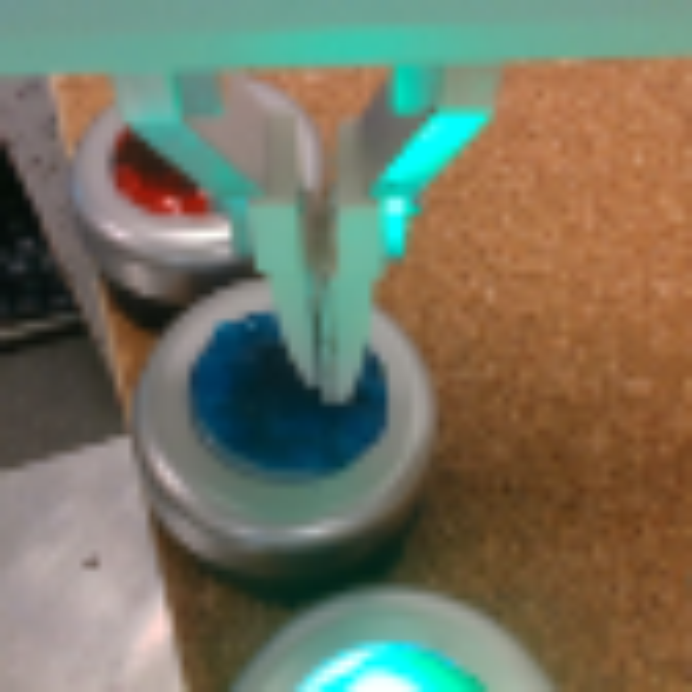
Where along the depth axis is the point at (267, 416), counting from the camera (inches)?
It's 7.1 inches away.

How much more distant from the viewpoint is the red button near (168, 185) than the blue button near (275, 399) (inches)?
Depth difference is 1.6 inches.

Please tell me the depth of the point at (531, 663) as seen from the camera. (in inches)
I'd estimate 6.3 inches.

